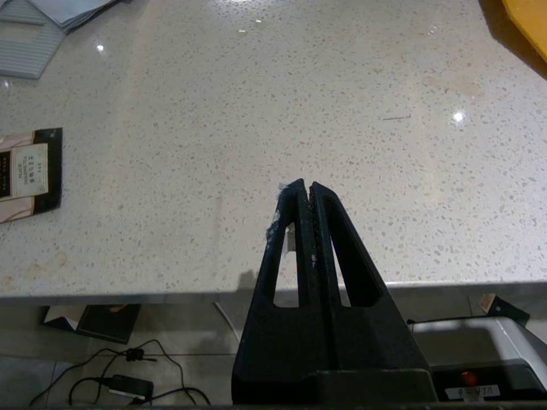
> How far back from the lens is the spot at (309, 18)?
The spot at (309, 18) sits about 397 millimetres away.
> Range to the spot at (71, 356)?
I'd say 1027 millimetres.
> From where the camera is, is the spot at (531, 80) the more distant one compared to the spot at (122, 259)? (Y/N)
Y.
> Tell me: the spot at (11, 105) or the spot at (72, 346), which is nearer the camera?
The spot at (11, 105), it seems.
